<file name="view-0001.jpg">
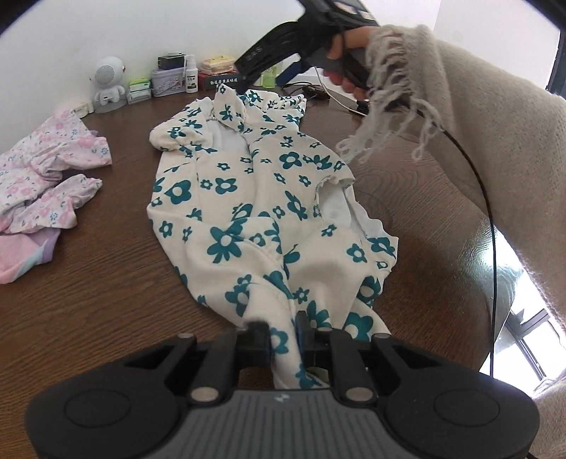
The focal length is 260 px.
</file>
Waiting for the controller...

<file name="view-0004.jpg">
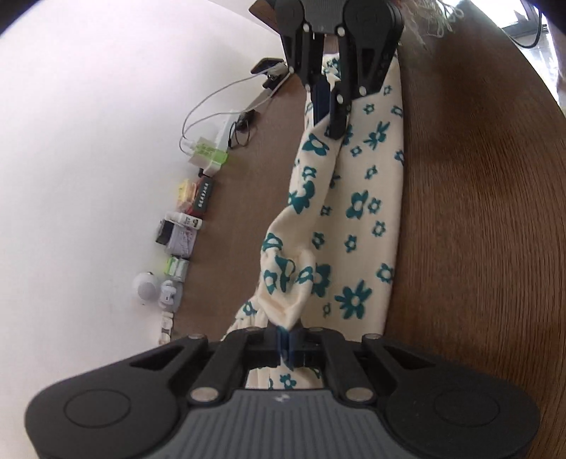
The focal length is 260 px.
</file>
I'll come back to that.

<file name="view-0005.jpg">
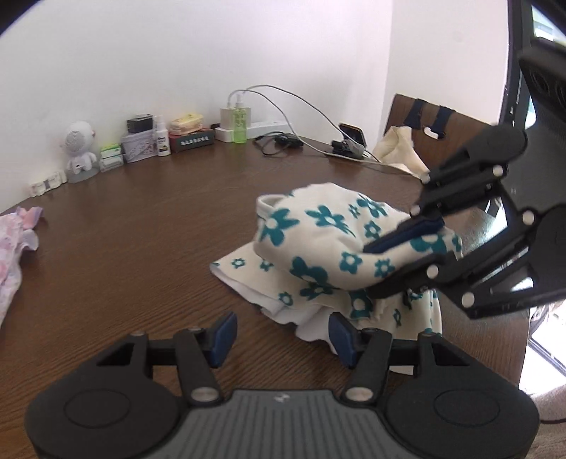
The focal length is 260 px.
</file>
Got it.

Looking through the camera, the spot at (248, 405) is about 5.4 centimeters away.
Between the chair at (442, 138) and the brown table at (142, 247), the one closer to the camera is the brown table.
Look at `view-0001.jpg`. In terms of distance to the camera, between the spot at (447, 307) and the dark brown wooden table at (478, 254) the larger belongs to the dark brown wooden table at (478, 254).
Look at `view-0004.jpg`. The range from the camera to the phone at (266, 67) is 51.0 centimeters.
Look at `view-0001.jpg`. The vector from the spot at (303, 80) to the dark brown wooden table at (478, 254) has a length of 61.2 centimeters.
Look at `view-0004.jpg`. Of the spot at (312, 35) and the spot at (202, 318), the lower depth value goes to the spot at (312, 35).
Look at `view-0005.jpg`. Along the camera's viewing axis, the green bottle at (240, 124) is 57.4 centimeters out.
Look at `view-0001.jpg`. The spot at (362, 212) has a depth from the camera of 25.3 centimeters.
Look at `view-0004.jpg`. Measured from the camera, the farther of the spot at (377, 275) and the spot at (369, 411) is the spot at (377, 275).
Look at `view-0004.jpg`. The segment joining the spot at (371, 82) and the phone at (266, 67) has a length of 49.5 centimeters.
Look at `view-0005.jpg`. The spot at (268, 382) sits 15.5 centimeters from the camera.
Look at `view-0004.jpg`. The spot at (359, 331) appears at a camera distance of 17.2 centimeters.
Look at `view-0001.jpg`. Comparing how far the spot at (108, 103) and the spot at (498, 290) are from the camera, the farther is the spot at (108, 103).
